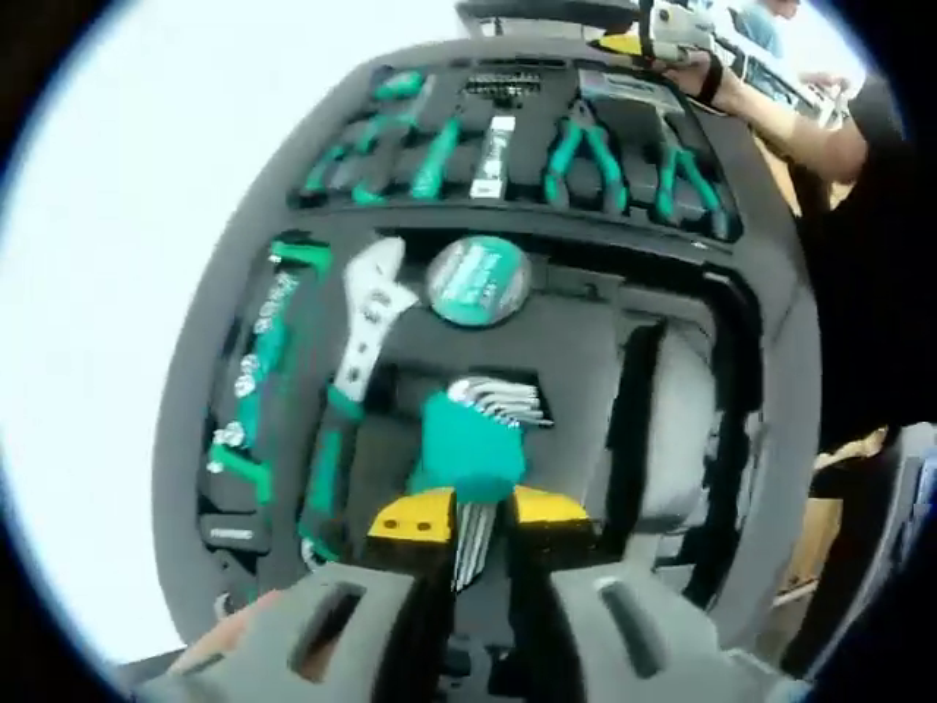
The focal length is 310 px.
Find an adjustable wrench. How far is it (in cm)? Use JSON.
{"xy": [366, 315], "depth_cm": 16.6}
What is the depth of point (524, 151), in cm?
19.3
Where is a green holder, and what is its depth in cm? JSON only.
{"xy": [469, 444], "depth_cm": 13.9}
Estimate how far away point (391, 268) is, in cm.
17.3
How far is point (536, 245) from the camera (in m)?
0.170
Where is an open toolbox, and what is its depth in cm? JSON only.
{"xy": [586, 346], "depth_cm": 14.1}
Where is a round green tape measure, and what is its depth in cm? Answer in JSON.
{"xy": [478, 279], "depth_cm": 15.9}
